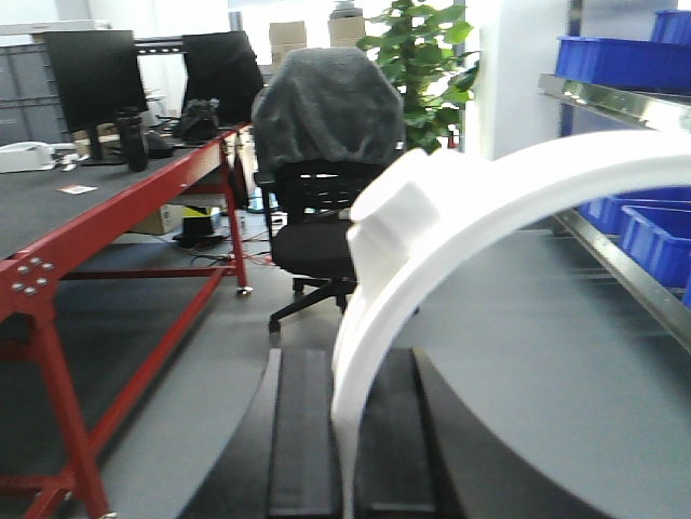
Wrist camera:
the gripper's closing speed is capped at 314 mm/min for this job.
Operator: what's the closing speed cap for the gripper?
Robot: 314 mm/min
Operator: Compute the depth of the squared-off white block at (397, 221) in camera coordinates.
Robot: Approx. 0.09 m
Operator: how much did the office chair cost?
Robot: i can't tell the price of the chair from a photo.
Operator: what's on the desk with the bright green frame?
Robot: the desk frame is red, not green; there are monitors on it
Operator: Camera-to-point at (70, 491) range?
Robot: Approx. 1.40 m
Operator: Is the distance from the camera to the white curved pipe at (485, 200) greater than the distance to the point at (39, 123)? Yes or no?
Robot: No
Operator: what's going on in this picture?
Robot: a curved white tube-like piece is held up close to the camera by dark gripper fingers, with a workshop or office behind it that has a desk, a chair, a plant and shelves of bins.
